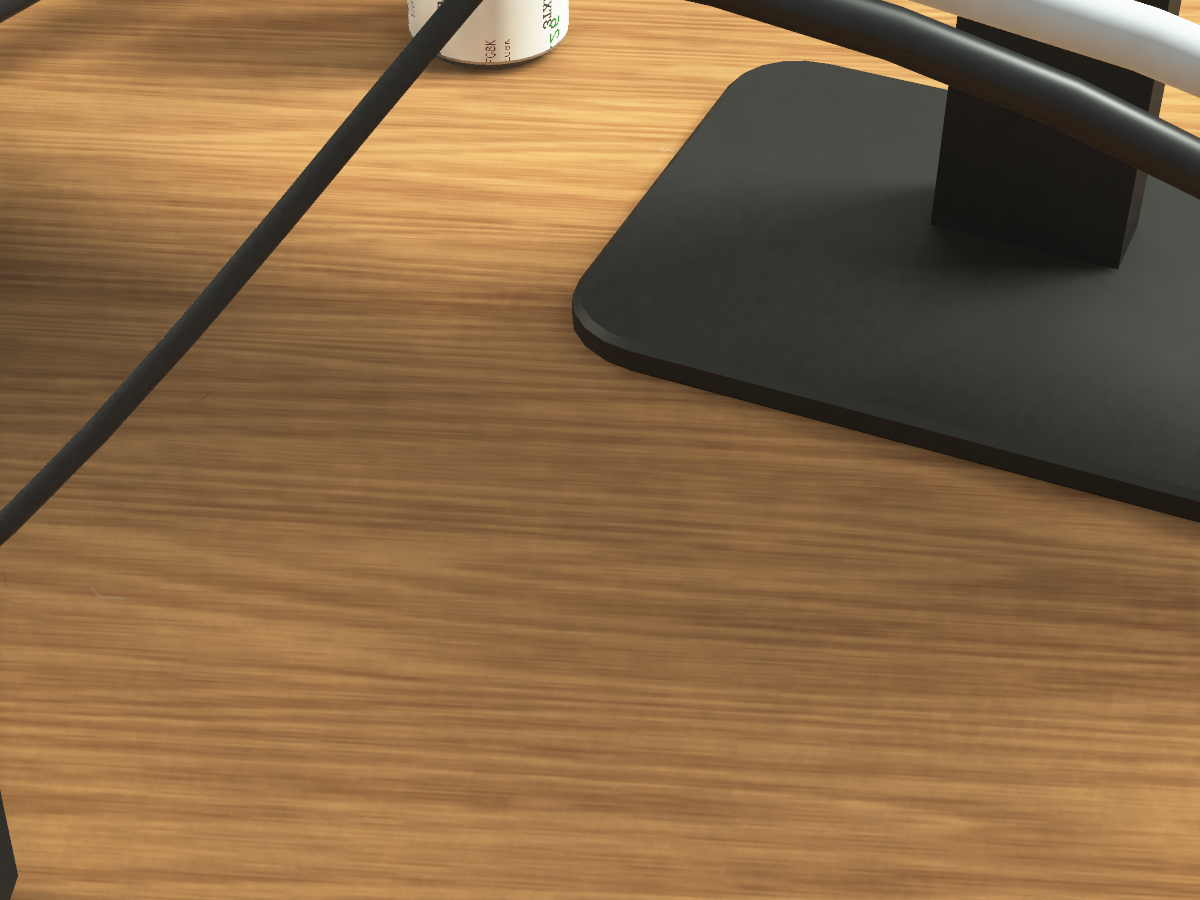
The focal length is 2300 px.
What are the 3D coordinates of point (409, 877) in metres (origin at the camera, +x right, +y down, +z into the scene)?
(-0.040, 0.090, 0.484)

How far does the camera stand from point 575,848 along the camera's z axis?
0.491 meters

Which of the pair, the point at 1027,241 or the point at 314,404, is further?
the point at 1027,241

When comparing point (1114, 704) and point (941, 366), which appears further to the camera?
point (941, 366)

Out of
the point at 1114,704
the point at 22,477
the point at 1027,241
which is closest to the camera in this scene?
the point at 1114,704

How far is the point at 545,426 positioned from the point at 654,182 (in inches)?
4.42

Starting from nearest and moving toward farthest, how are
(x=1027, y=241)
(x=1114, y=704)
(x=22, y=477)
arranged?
1. (x=1114, y=704)
2. (x=22, y=477)
3. (x=1027, y=241)

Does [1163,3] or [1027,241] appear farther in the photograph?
[1027,241]

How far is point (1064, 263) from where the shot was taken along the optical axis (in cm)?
65.1

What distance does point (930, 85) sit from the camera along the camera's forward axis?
2.457 ft

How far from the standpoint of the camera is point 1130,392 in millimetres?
605

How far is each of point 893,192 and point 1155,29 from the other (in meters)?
0.445

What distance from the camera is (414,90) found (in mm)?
740

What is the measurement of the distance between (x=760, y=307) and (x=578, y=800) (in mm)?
180

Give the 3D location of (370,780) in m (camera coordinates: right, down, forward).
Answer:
(-0.050, 0.073, 0.506)

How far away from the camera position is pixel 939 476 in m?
0.592

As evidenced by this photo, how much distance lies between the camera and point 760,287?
63.9 cm

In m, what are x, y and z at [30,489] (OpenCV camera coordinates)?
(-0.089, 0.006, 0.359)

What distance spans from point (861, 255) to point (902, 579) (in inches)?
4.98

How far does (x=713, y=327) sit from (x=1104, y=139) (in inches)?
12.09

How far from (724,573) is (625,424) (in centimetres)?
6.3

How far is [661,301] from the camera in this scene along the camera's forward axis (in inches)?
24.93

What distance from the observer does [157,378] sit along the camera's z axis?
34.5cm
